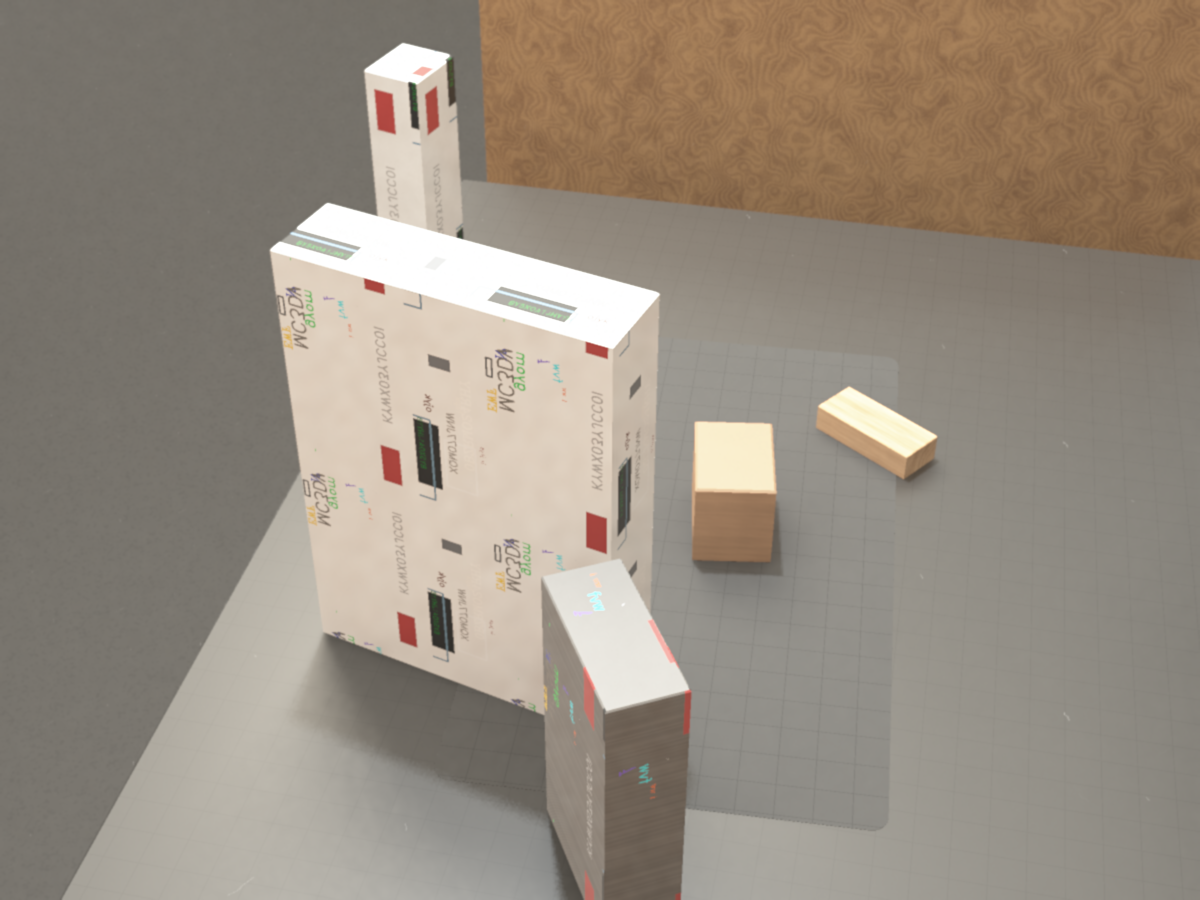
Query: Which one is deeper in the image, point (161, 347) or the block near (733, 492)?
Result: The more distant is point (161, 347).
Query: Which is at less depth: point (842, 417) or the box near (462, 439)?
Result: That's the box near (462, 439).
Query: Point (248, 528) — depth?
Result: Close to 78.7 in.
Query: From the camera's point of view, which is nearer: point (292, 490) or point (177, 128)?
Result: It's point (292, 490).
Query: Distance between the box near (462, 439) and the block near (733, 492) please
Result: Straight line: 8.8 in.
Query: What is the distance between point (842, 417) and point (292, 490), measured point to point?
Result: Somewhere around 14.5 in.
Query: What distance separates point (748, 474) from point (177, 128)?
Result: approx 78.7 in
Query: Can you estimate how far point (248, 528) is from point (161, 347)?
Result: Straight line: 16.3 in.
